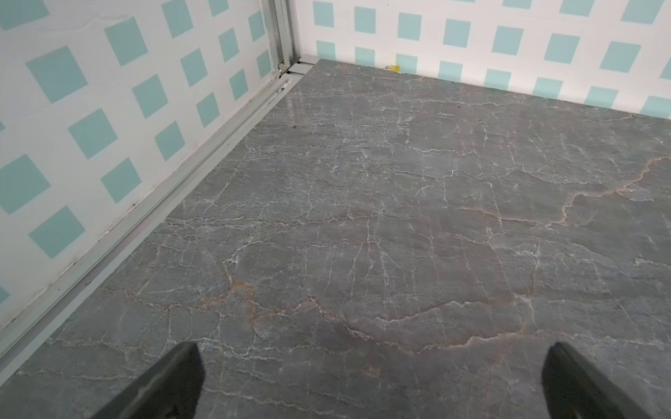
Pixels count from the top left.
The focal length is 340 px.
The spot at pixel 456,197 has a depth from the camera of 269mm.
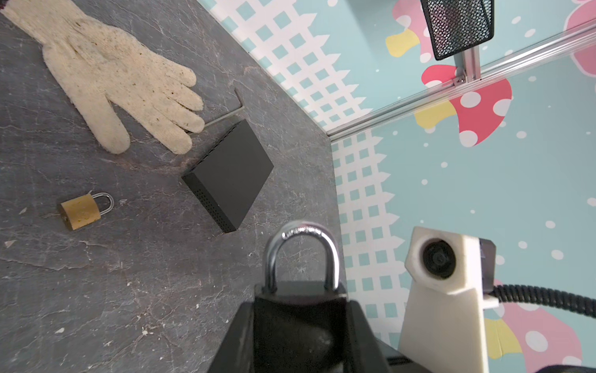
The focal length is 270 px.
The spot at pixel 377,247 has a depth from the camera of 743mm.
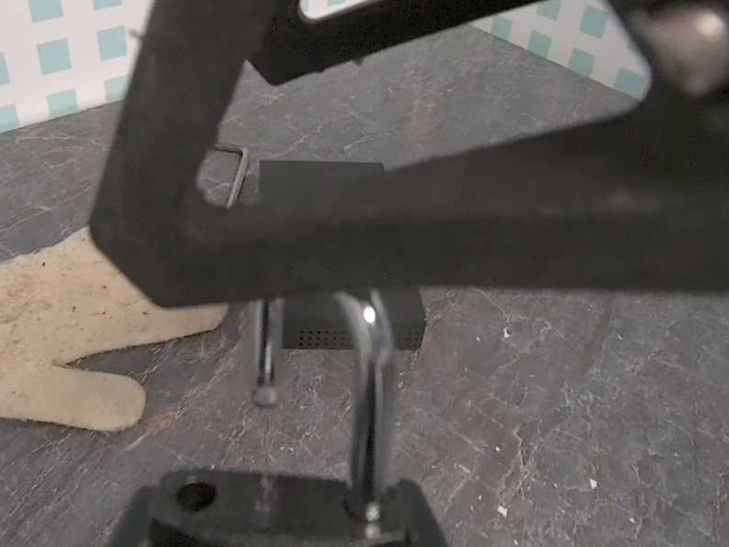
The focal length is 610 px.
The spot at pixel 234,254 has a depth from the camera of 67mm.
